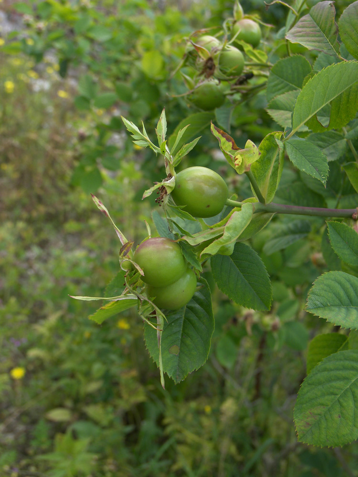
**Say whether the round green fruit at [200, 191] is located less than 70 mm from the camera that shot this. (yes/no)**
no

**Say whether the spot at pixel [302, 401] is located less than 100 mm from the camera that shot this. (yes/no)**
no

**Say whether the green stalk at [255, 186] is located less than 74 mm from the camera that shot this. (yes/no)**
no

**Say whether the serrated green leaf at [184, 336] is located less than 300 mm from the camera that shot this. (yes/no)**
yes

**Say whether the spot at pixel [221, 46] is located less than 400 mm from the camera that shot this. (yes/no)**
yes

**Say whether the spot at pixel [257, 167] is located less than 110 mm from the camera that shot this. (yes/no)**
no

